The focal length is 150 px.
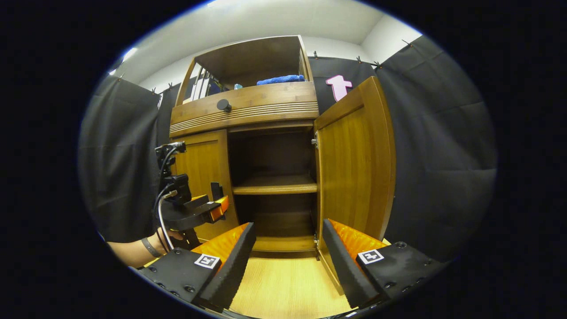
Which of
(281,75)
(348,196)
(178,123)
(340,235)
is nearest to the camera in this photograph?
(340,235)

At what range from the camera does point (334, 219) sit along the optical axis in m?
0.29

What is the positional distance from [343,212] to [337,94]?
923 millimetres

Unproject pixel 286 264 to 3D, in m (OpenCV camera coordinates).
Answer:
(0.010, 0.487, 0.456)

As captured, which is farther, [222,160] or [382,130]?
[222,160]

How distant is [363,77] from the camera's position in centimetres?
81.1

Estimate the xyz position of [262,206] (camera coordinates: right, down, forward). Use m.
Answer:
(-0.142, 0.318, 0.870)

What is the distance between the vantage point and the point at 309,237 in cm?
56.3

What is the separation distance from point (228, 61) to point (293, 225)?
1136mm

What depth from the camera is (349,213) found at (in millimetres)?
213

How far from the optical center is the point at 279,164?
843 millimetres

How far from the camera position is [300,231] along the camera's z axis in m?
0.63

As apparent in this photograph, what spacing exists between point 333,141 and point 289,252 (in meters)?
0.60

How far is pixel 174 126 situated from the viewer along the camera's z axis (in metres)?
0.44

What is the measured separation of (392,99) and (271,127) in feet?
3.51

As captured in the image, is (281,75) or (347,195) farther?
(281,75)

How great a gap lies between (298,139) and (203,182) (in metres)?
0.58

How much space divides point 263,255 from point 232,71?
1221 millimetres

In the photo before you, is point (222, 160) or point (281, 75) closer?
point (222, 160)

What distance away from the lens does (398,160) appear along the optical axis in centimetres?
82.4

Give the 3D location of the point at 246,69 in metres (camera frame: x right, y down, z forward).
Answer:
(-0.247, -0.700, 0.718)

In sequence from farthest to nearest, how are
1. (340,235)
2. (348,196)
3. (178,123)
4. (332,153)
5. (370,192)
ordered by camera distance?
(178,123) → (332,153) → (348,196) → (370,192) → (340,235)

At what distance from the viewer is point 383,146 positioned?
0.410 ft
